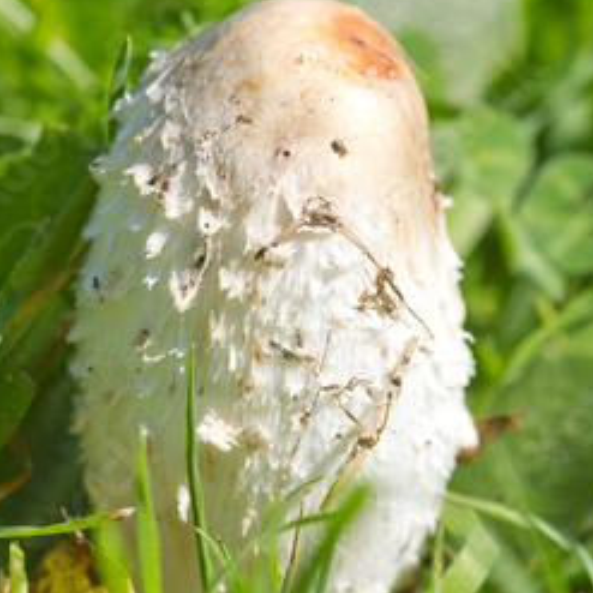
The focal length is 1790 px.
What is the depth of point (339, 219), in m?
0.22
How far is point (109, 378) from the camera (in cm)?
22.8
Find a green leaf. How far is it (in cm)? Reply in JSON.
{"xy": [13, 291], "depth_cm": 23.8}
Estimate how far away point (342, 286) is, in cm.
21.9
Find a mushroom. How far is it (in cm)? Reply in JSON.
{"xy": [277, 296], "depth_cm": 21.7}
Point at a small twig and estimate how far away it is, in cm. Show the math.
Position in the image: (370, 428)
Edges: (327, 510), (416, 339)
Size in the image = sqrt((416 - 327)^2 + (510 - 339)^2) = 193 px
Physical size: about 2.4 cm
Depth = focal length * physical size / size in the image = 1790 * 2.4 / 193 = 22.3 cm
